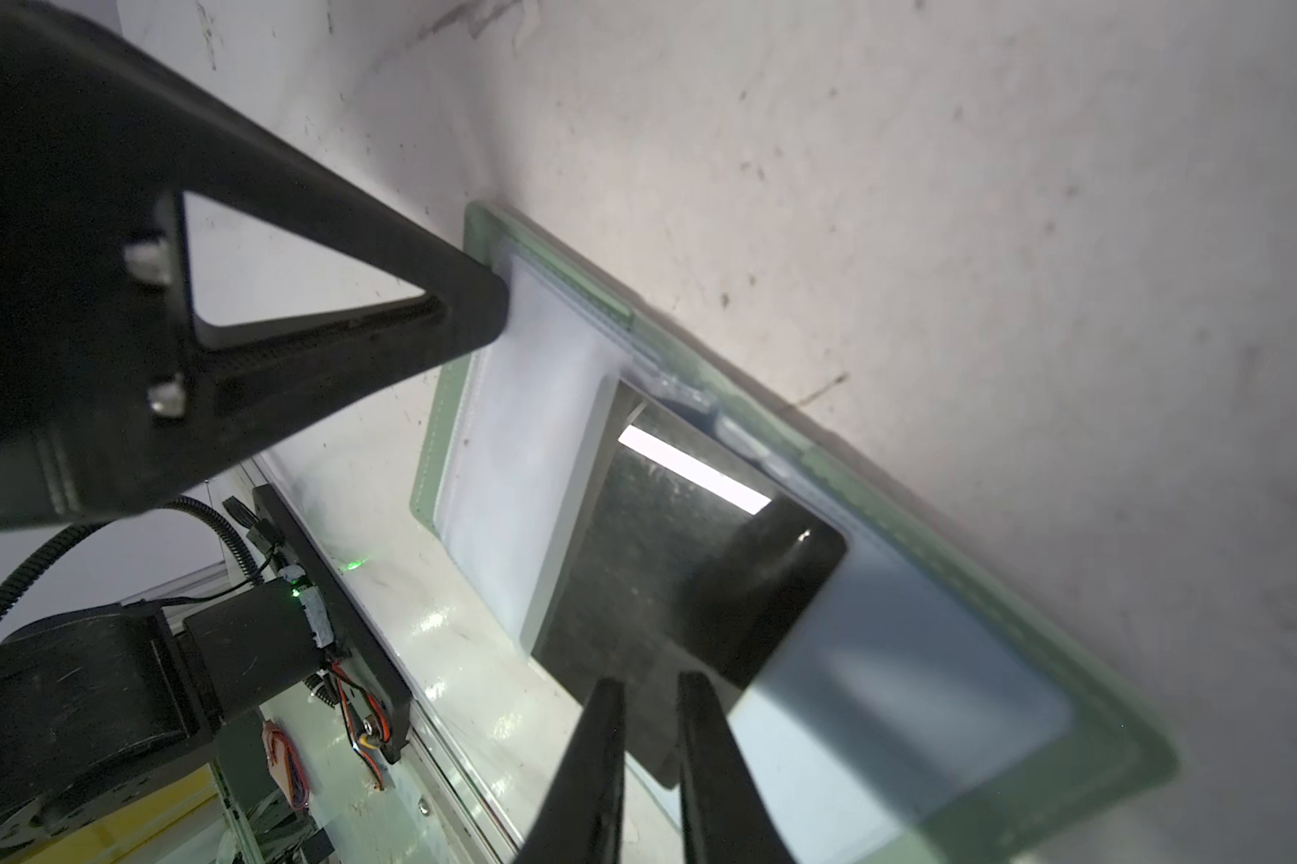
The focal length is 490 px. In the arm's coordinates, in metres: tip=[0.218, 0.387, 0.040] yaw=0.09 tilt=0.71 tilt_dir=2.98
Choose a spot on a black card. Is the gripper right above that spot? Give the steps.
Black card: pixel (658, 572)
Going straight down, the gripper lands at: (704, 644)
Offset right in the image ≈ -0.014 m
Offset up in the image ≈ 0.011 m
Image right, in the arm's axes = (cos(yaw), sin(yaw)) = (cos(0.09), sin(0.09)) = (0.996, 0.090)
Image up, in the arm's axes = (-sin(yaw), cos(yaw)) = (-0.090, 0.996)
Move = offset right × image right + offset up × image up = -0.014 × (0.996, 0.090) + 0.011 × (-0.090, 0.996) = (-0.015, 0.010) m
Goal = tip + move = (0.218, 0.387) + (-0.015, 0.010) = (0.203, 0.397) m
Distance to move = √((-0.015)² + 0.010²) = 0.018 m
Lined up (within 0.02 m)? 0.018 < 0.02, so yes
